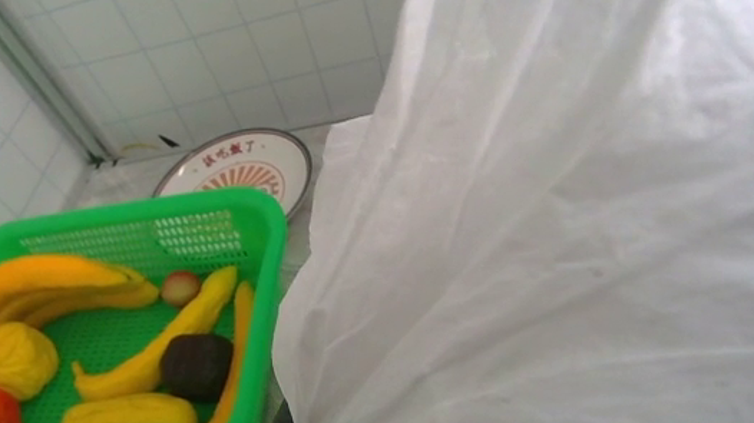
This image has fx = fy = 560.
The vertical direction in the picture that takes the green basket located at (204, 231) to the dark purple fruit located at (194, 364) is down.
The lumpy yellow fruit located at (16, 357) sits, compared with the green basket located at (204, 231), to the left in the photo.
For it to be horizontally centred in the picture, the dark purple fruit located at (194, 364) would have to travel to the right.
